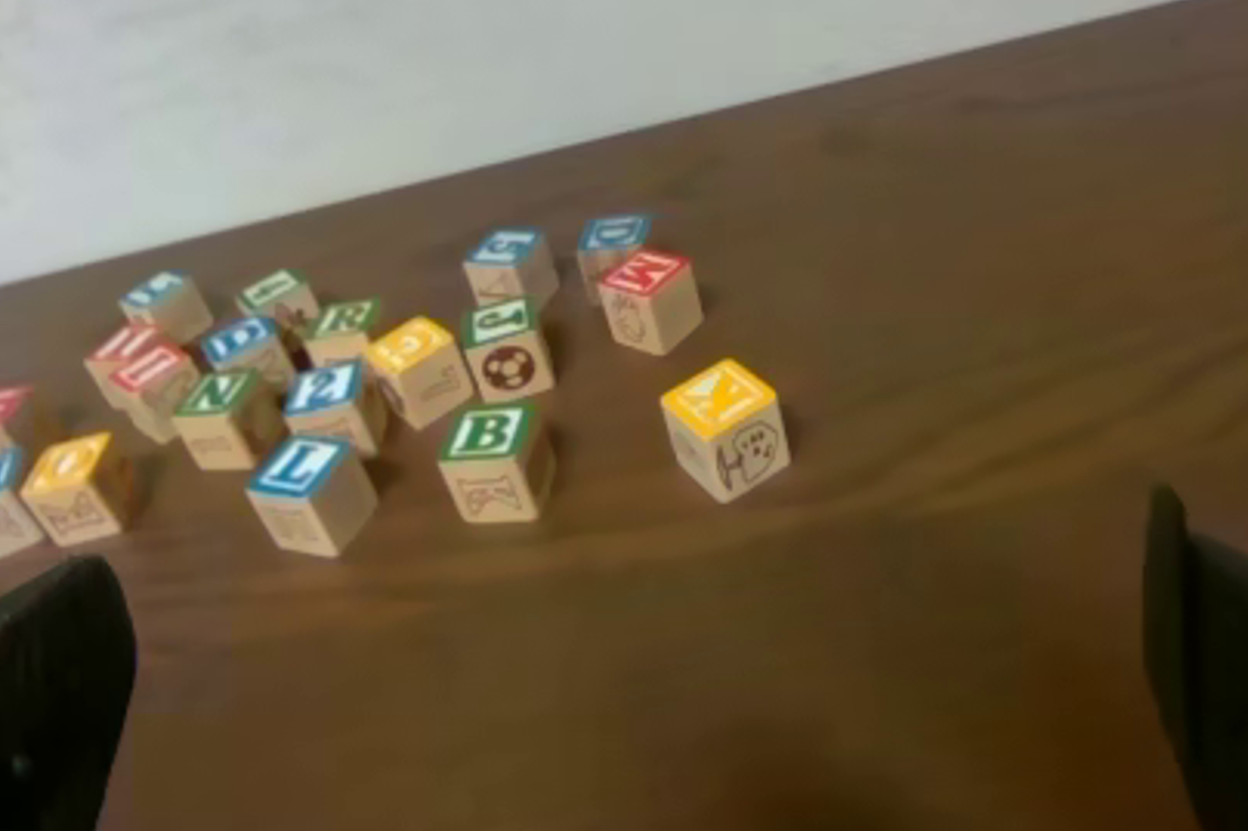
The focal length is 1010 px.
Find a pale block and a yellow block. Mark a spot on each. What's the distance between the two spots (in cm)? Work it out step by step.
Pale block: at (650, 301), depth ≈ 40.1 cm
Yellow block: at (727, 390), depth ≈ 33.3 cm
Difference across the image ≈ 3.7 cm
Depth difference = 40.1 − 33.3 = 6.8 cm
Straight-line distance = √(difference across the image² + depth difference²) = √(3.7² + 6.8²) = 7.7 cm
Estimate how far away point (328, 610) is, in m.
0.337
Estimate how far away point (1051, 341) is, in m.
0.361
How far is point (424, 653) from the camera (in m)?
0.311
